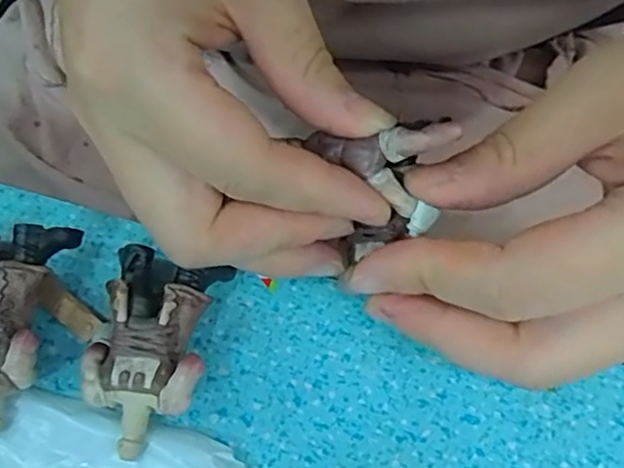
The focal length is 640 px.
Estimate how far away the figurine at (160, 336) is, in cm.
18.4
